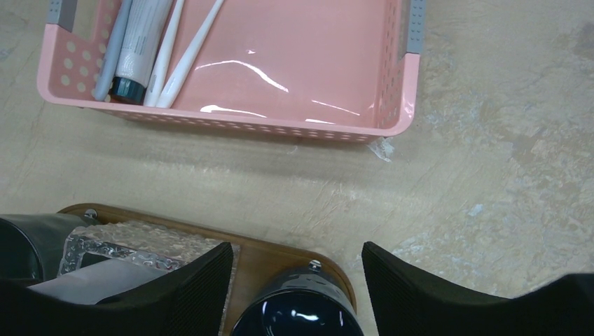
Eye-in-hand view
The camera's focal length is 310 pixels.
| sensor-to-pink basket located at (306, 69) distance | 0.31 m |
| the brown tray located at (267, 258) side relative to gripper (left/right) | left |
| fingertip plane to the brown tray | 0.07 m |
| left or right from the fingertips to the tube located at (145, 22) | left |
